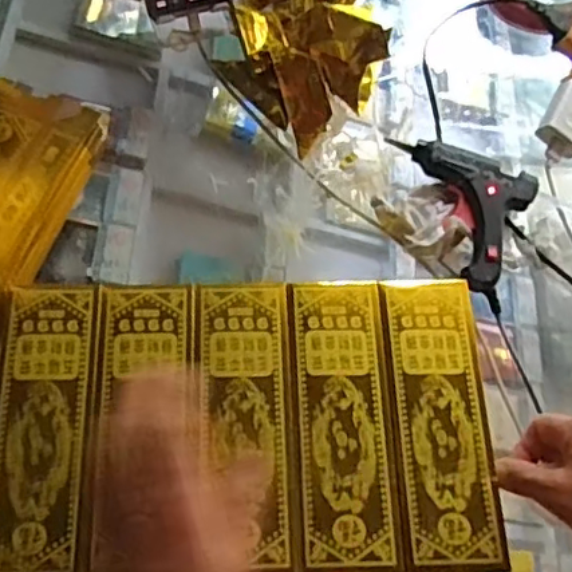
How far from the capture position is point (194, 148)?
0.726 meters

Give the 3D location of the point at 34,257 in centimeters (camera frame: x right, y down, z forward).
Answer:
(-19.0, -2.1, 56.2)

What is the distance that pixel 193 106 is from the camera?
739mm

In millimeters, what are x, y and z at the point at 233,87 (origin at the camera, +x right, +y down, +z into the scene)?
(-46, -173, 649)

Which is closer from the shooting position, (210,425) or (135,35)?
(210,425)

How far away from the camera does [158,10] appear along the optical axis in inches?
24.62

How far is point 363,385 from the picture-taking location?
50.7 cm

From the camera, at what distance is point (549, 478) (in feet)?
1.477

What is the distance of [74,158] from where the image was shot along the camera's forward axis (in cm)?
58.4

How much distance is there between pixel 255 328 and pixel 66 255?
202 mm

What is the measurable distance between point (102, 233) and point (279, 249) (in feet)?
0.515

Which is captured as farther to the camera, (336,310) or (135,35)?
(135,35)

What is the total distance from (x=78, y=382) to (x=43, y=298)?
6.8 centimetres

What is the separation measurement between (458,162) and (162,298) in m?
0.255

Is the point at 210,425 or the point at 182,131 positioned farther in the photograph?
the point at 182,131

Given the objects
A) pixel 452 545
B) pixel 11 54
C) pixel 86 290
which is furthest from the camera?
pixel 11 54

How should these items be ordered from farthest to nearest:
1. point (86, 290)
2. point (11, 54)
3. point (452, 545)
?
point (11, 54)
point (86, 290)
point (452, 545)

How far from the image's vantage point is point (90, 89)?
696mm

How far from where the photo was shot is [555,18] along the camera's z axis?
2.100ft

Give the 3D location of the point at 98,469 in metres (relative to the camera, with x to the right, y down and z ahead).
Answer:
(-0.118, 0.115, 0.471)

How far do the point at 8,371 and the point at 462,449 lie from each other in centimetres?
30.2

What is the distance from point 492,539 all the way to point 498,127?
1.735 feet

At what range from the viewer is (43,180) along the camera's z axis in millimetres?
567
